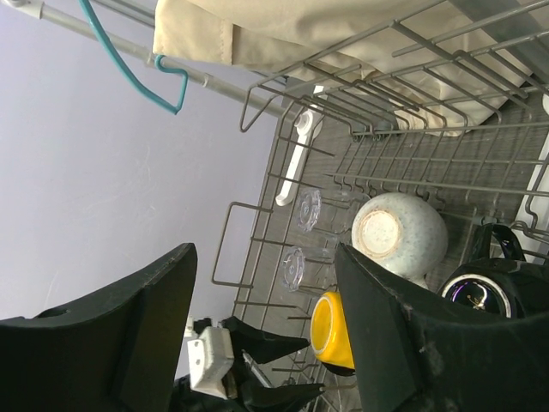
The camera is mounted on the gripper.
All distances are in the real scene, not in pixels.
[INFO] dist the point at (x=224, y=101) to the point at (x=22, y=21): 17.7 inches
[INFO] dist the point at (x=529, y=37) to the point at (x=137, y=387): 11.7 inches
[INFO] dist the point at (x=431, y=81) to the point at (x=209, y=160): 25.8 inches
[INFO] depth at the point at (x=209, y=160): 35.5 inches
[INFO] lens-to-point at (x=529, y=37) distance: 8.8 inches
[INFO] nearest to cam (the point at (x=383, y=162)|the point at (x=224, y=101)): The point at (x=383, y=162)
[INFO] the point at (x=431, y=81) z-depth: 12.9 inches
